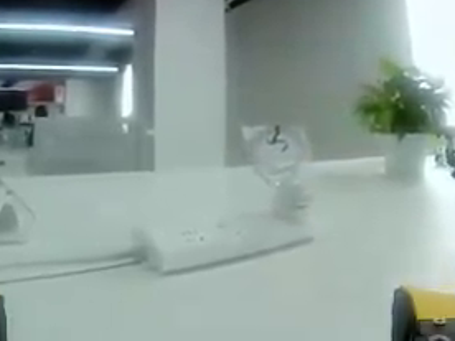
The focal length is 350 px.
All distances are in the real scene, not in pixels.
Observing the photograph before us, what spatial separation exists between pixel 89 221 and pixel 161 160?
2622 millimetres

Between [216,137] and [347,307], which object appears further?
[216,137]

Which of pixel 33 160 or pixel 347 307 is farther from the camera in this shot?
pixel 33 160

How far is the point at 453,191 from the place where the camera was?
23.79 inches

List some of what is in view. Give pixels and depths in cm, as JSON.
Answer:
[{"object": "power strip", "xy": [223, 244], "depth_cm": 33.8}, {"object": "charger", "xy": [290, 199], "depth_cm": 40.1}]

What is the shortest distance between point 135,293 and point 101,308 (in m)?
0.04

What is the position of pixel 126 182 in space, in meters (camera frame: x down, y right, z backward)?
(0.026, -0.210, -0.710)

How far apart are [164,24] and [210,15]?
1.562 ft

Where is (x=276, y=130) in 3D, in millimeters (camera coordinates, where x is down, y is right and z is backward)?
(-47, 59, -420)

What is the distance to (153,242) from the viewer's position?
0.32 m

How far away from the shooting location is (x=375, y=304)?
0.786 feet

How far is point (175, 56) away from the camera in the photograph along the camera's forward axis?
2.96 metres

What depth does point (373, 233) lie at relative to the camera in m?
0.40

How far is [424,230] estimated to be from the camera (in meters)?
0.40

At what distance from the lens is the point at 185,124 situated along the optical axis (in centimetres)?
307.3

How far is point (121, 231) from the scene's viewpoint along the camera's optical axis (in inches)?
15.56

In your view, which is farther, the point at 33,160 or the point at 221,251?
the point at 33,160

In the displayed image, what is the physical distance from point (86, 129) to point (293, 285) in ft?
3.75
